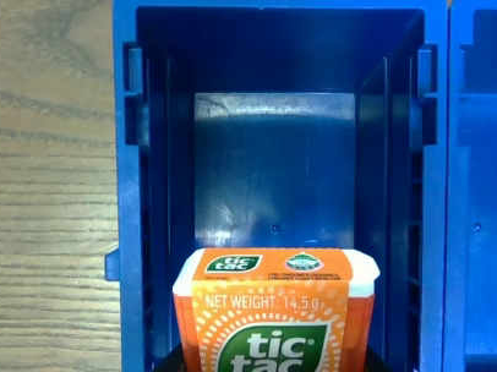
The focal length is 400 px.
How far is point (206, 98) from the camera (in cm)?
19.2
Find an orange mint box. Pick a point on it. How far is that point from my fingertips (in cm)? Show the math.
Where the fingertips would meet: at (267, 368), depth ≈ 9.6 cm
Orange mint box: at (273, 304), depth ≈ 6.8 cm
Ahead = object depth − fingertip depth = 6.8 − 9.6 = -2.8 cm
Right of the fingertips ≈ 0.1 cm
Down from the fingertips ≈ -2.1 cm
Total distance = √(ahead² + right² + down²) = √((-2.8)² + 0.1² + (-2.1)²) = 3.5 cm
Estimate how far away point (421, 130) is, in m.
0.125
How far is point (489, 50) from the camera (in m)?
0.142
